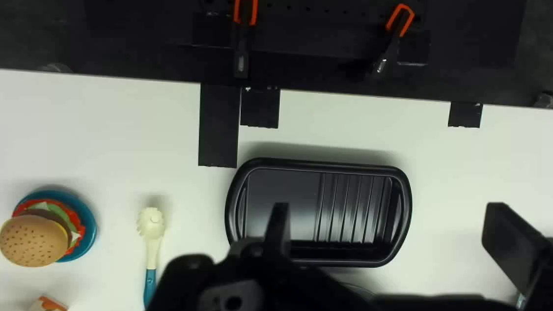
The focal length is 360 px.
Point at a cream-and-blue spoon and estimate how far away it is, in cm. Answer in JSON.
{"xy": [151, 251], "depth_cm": 48.8}
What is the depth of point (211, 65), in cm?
116.4
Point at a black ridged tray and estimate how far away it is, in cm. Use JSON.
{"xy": [405, 206], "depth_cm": 50.5}
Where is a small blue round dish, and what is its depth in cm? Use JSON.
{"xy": [88, 226], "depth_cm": 46.3}
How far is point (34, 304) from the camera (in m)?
0.471
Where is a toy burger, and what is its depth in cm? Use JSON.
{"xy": [34, 240], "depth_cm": 40.5}
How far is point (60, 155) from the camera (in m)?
0.449
